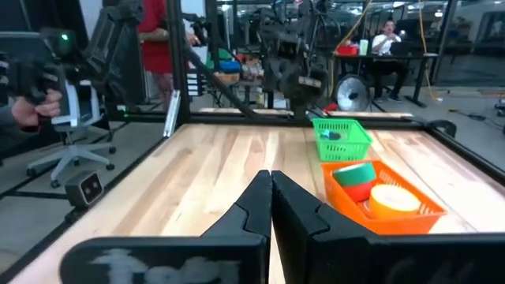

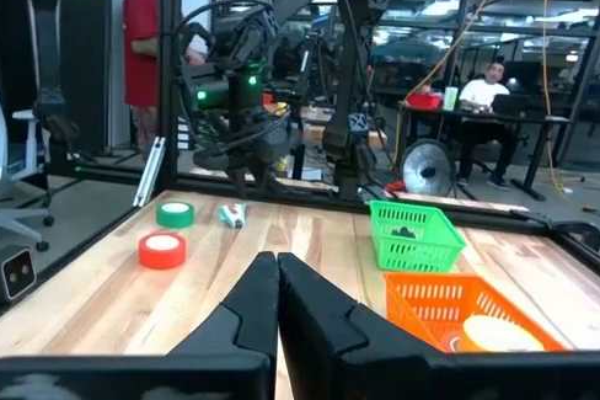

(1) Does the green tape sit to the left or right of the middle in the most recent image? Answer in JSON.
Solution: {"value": "left"}
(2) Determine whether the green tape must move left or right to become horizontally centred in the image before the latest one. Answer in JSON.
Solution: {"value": "left"}
